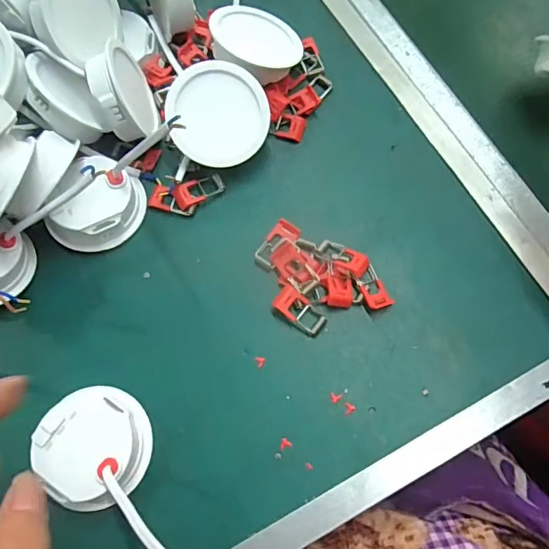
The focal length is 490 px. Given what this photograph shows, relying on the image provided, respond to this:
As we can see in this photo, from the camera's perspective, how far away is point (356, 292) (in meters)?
0.34

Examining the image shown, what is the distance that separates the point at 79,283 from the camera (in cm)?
34.6

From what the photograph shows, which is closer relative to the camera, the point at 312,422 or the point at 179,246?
the point at 312,422

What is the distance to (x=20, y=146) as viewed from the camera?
294 millimetres

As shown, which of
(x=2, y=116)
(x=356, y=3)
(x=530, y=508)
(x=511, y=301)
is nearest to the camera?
(x=2, y=116)

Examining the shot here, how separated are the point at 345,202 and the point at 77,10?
230 millimetres

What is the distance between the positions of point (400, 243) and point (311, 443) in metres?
0.15

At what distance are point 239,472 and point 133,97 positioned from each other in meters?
0.27

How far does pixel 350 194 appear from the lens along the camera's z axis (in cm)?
36.4

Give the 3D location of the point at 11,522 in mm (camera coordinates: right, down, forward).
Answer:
(-91, 86, 169)

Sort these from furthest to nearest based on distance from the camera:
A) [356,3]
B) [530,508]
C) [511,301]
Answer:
[356,3] > [530,508] > [511,301]

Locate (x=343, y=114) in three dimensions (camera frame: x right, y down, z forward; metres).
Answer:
(0.054, -0.125, 0.382)

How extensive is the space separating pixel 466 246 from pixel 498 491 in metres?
0.20

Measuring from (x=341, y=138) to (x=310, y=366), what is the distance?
0.18 meters

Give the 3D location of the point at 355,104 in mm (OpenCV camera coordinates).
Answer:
(64, -134, 384)

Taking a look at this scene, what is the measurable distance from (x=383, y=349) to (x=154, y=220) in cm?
18.8

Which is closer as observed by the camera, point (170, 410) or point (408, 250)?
point (170, 410)

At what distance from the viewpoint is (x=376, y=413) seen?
12.26 inches

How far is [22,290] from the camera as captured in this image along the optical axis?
339 mm

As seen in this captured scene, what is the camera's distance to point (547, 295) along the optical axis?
0.33m

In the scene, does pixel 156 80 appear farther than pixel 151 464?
Yes

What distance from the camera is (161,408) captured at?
0.32 m

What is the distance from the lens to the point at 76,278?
1.138 ft
